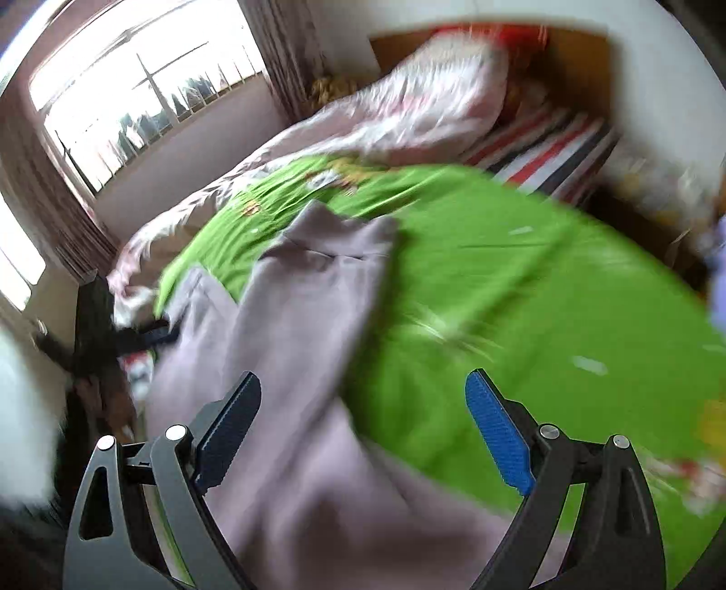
Which one is more in the foreground, pixel x=408, y=466 or the garment at x=313, y=317? Pixel x=408, y=466, by the look of it.
Measure the garment at x=313, y=317 to pixel x=557, y=238, straight line. I get 24.8 cm.
camera-to-pixel x=369, y=168 minus camera-to-pixel x=430, y=245? Looks like 14.7 cm.
Which is farther out, pixel x=327, y=295 or pixel x=282, y=465? I think pixel x=327, y=295.
Which is nearer to the camera, would you say: pixel x=557, y=238 or pixel x=415, y=200? It's pixel x=557, y=238.
Please compute the straight-line distance between pixel x=408, y=466 and pixel x=282, y=465. roughly 8.4 cm
